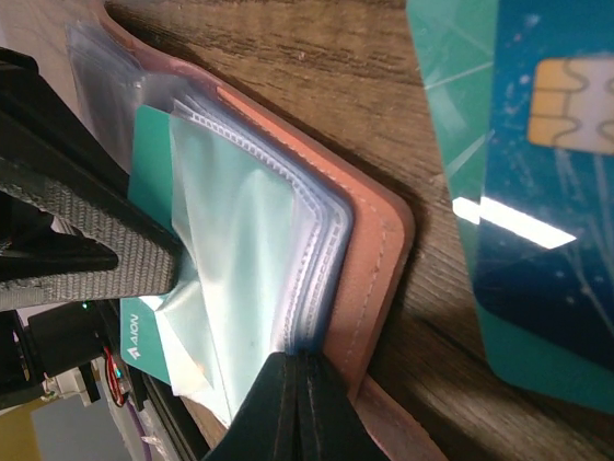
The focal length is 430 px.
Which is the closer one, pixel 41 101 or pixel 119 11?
pixel 41 101

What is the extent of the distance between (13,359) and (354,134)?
1.333 ft

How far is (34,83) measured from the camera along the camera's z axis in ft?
0.401

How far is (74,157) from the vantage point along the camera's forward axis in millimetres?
114

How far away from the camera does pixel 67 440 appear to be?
3299 mm

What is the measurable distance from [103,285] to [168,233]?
0.076 feet

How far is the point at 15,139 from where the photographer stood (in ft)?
0.328

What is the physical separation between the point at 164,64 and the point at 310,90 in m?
0.059

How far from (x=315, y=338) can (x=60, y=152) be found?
3.15 inches

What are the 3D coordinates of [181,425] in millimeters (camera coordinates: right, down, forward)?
(-85, 131, 285)

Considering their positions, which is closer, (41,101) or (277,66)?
(277,66)

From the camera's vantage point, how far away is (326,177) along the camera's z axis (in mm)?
75

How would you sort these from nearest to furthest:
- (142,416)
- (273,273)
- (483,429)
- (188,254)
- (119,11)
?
(483,429), (273,273), (188,254), (119,11), (142,416)

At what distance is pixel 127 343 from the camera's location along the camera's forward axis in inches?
5.56

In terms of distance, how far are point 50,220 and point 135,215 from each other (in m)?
0.058

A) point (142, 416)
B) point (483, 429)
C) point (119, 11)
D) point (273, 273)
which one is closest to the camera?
point (483, 429)

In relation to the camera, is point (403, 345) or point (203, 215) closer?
point (403, 345)

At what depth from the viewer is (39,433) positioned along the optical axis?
3310 mm

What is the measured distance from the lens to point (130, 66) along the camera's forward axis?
12.6 centimetres

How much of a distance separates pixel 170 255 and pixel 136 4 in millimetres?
80

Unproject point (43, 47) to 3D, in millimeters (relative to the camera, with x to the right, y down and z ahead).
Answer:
(-185, -128, 287)

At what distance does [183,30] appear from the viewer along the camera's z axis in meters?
0.108

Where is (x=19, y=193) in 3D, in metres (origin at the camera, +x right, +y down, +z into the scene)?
(-0.070, -0.009, 0.100)
